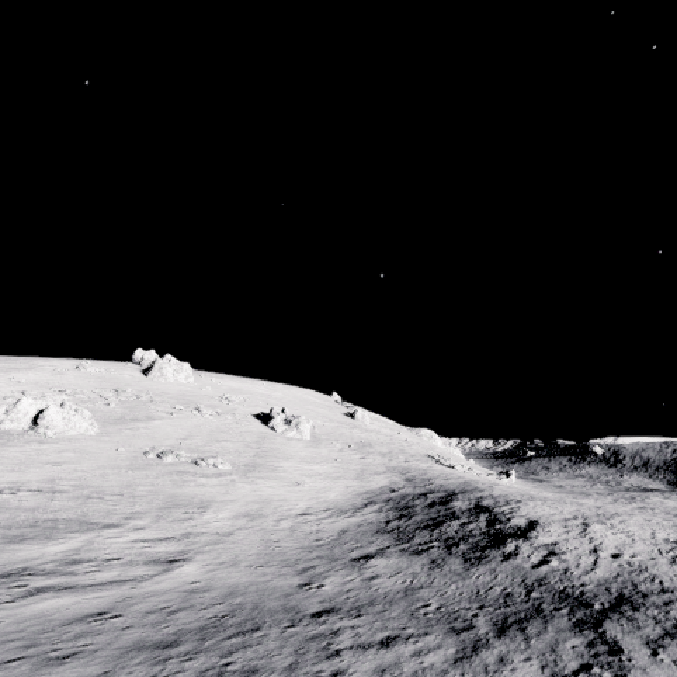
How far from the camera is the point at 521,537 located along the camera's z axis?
2122 centimetres

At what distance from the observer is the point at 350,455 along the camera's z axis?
51348mm

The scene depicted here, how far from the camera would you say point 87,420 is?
3968 cm

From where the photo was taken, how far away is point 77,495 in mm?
26588

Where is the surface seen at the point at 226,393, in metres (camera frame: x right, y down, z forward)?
(-15.91, 8.73, 66.70)

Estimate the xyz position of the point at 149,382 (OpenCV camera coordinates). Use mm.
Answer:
(-24954, 6590, 62543)

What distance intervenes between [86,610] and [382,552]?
11.9 m

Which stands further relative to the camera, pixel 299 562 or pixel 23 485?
pixel 23 485

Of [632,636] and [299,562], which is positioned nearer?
[632,636]

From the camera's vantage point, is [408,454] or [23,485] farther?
[408,454]

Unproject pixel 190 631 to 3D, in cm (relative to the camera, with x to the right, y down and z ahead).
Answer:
(-405, 818, 1207)

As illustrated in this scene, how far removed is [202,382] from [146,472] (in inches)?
1494

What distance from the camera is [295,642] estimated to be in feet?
37.1

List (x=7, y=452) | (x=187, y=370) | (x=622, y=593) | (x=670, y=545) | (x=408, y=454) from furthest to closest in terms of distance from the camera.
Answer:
(x=187, y=370)
(x=408, y=454)
(x=7, y=452)
(x=670, y=545)
(x=622, y=593)

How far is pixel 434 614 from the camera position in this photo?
13013mm

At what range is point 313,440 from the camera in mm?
55246

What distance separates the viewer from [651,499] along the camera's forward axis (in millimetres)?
55840

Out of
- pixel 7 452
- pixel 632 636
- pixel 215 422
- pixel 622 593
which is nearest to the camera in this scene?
pixel 632 636

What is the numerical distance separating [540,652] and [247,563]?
12402 mm

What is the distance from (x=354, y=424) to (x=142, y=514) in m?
53.9

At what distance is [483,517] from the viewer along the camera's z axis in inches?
1019

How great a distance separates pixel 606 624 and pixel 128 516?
23063mm

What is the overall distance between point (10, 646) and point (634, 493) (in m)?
76.0
